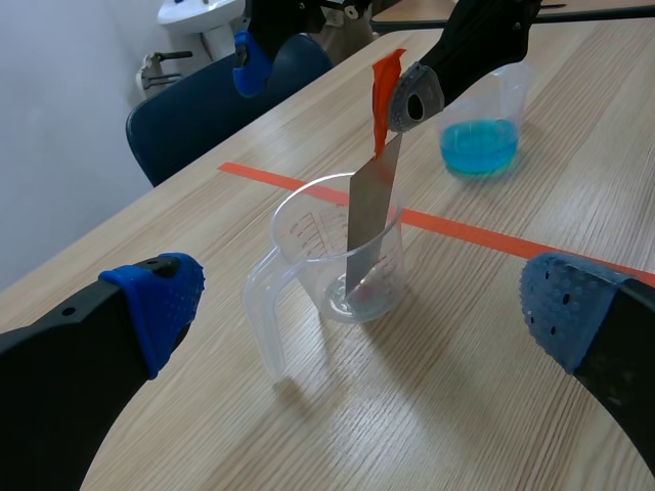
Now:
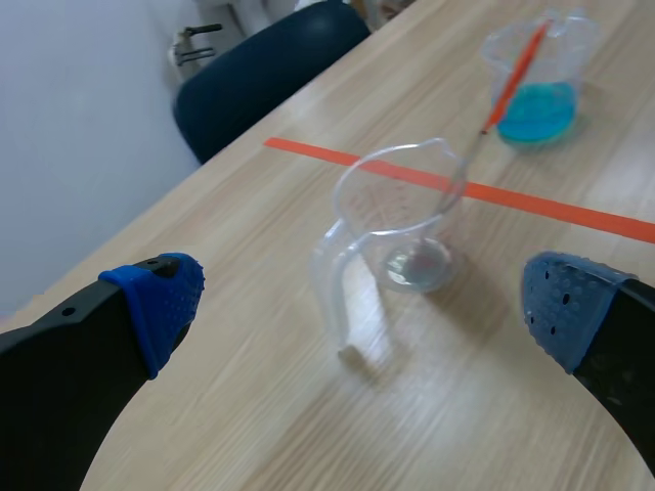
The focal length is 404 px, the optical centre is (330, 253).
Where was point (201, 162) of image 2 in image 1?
[153, 183]
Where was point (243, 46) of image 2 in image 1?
[203, 72]
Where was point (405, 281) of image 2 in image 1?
[347, 311]
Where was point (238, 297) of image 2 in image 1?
hidden
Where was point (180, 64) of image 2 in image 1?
[146, 88]
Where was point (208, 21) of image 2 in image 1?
[178, 48]
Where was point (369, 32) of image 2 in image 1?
[331, 65]
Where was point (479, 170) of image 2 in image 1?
[426, 200]
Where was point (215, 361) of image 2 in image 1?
[145, 394]
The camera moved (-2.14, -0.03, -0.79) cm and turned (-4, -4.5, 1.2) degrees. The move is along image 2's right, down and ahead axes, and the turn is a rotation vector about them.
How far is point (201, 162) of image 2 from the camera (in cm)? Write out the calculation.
Match in image 1: (153, 183)
Lens distortion: small
Without the rotation = (153, 183) rotated by (4, 4.5, -1.2) degrees = (186, 160)
Parallax in x = 186 − 201 = -15 px
Pixels from centre = 186 − 330 = -144 px
Depth = (focal length × move right − pixels from centre × move ahead) / parallax = (404 × (-2.14) − (-144) × (-0.79)) / (-15) = (-864.56 − 113.76) / (-15) = -978.32 / (-15) = 65.2 cm
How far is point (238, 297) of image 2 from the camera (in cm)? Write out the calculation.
Match in image 1: hidden, so can't triangulate
Estimated depth ≈ 38.5 cm
